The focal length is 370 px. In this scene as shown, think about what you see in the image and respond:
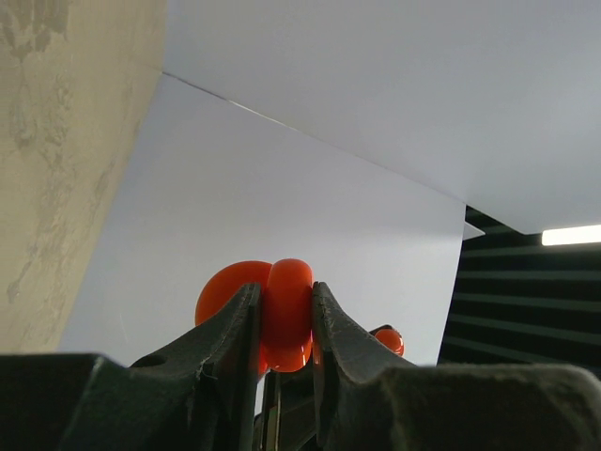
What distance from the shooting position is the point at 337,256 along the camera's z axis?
35.99 inches

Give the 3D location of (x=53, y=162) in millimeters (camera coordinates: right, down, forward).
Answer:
(-222, -59, 319)

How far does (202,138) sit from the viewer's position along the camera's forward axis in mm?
811

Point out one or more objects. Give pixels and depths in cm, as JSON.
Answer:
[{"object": "round red plastic charging case", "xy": [281, 315], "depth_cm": 13.4}]

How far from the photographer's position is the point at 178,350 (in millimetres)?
78

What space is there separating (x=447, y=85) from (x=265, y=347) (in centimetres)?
64.2

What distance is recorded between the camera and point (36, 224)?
12.83 inches

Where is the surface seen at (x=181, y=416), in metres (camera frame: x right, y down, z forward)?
(-0.017, 0.026, 0.050)

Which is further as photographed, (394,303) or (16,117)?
(394,303)

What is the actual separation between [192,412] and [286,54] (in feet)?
2.288

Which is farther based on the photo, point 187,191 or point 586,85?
point 187,191

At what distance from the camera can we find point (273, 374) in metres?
0.232

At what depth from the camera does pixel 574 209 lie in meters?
0.974

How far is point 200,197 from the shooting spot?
2.584 feet

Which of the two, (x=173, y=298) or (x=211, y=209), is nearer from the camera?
(x=173, y=298)

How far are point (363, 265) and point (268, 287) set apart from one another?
32.43 inches

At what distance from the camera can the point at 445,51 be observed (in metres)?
0.570

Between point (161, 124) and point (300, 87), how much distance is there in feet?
1.013
